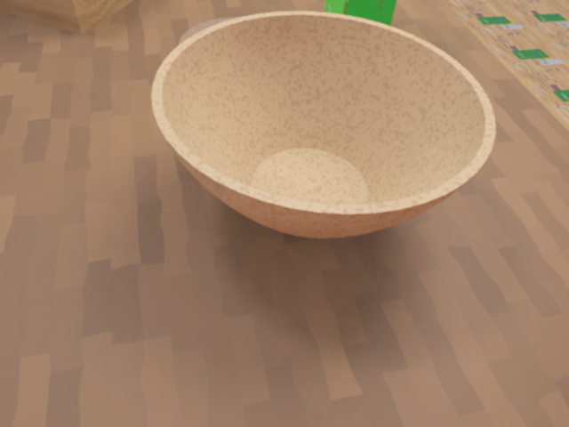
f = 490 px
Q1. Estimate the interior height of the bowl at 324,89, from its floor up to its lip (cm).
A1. 6.7 centimeters

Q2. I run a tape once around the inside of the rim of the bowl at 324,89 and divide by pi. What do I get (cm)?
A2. 15.6 centimeters

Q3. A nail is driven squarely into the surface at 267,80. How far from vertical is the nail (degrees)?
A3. 55°

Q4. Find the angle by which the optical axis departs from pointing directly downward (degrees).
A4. 43°

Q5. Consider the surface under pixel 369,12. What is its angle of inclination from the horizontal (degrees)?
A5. 90°

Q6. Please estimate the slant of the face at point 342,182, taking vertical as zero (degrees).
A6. 90°

